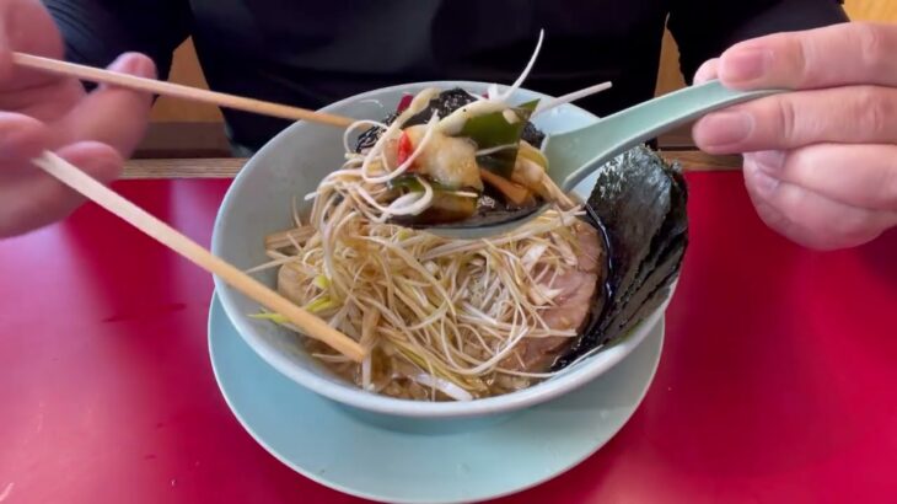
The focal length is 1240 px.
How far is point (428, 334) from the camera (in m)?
0.581
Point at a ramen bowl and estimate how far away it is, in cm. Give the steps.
Location: (274, 214)
Edges: (230, 188), (591, 380)
Apparent size = sqrt((591 - 230)^2 + (380 - 188)^2) = 409 px
True size ≈ 19.3 cm
Depth = focal length * true size / apparent size = 1240 * 19.3 / 409 = 58.5 cm
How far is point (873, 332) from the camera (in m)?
0.617
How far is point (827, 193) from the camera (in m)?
0.534
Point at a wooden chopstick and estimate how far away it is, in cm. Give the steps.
Location: (175, 91)
Edges: (12, 59), (354, 121)
Apparent size = sqrt((354 - 12)^2 + (121 - 59)^2) = 348 px
True size ≈ 14.8 cm
Depth = focal length * true size / apparent size = 1240 * 14.8 / 348 = 52.7 cm
